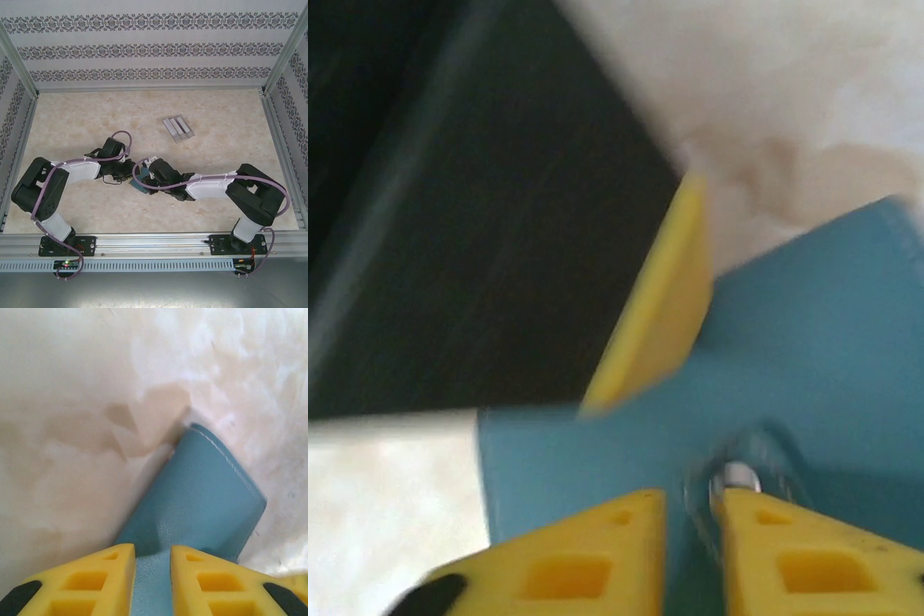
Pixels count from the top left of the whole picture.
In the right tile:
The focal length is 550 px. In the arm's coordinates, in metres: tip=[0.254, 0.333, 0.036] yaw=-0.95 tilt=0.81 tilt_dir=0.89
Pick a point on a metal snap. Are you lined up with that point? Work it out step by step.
Metal snap: at (733, 477)
Spot straight below the gripper: (717, 512)
Error right in the picture ≈ 0.005 m
Error up in the picture ≈ 0.007 m
Picture right, in the arm's axes = (cos(yaw), sin(yaw)) = (cos(-0.95), sin(-0.95)) = (0.582, -0.813)
Picture up, in the arm's axes = (-sin(yaw), cos(yaw)) = (0.813, 0.582)
Move = error right × picture right + error up × picture up = 0.005 × (0.582, -0.813) + 0.007 × (0.813, 0.582) = (0.009, 0.000) m
Target = tip + move = (0.254, 0.333) + (0.009, 0.000) = (0.263, 0.333) m
Distance to move = √(0.009² + 0.000²) = 0.009 m
Lined up (within 0.02 m)? 0.009 < 0.02, so yes
